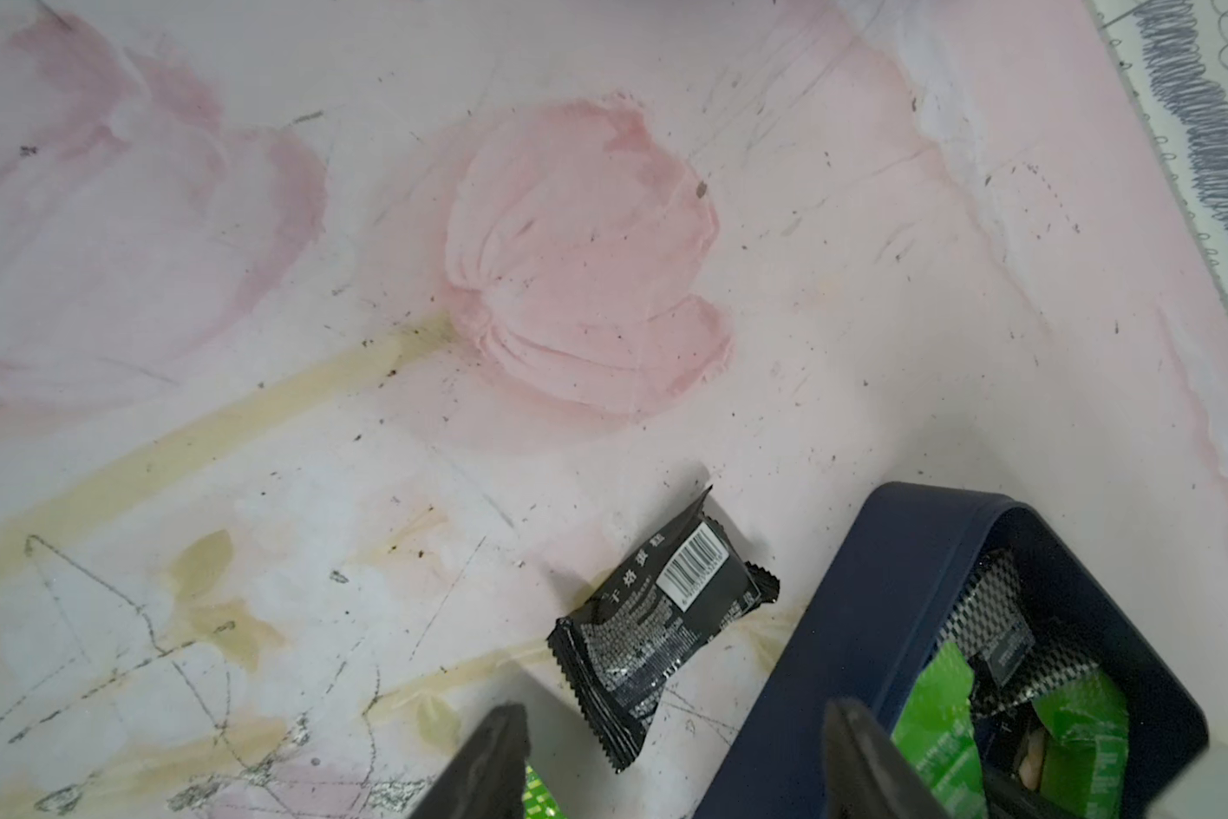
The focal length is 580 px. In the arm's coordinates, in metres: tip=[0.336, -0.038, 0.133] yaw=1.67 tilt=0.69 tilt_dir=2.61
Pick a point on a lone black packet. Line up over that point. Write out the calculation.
Lone black packet: pixel (662, 613)
Going straight down, the gripper lands at: (526, 590)
Gap right in the image ≈ 0.039 m
Gap up in the image ≈ -0.006 m
Image right, in the arm's axes = (cos(yaw), sin(yaw)) = (cos(1.67), sin(1.67)) = (-0.099, 0.995)
Image up, in the arm's axes = (-sin(yaw), cos(yaw)) = (-0.995, -0.099)
Move = gap right × image right + gap up × image up = 0.039 × (-0.099, 0.995) + (-0.006) × (-0.995, -0.099) = (0.002, 0.039) m
New position = tip + move = (0.336, -0.038) + (0.002, 0.039) = (0.338, 0.001) m
Distance to move = √(0.002² + 0.039²) = 0.039 m
Lined up to begin with (within 0.02 m)? 0.039 ≥ 0.02, so no
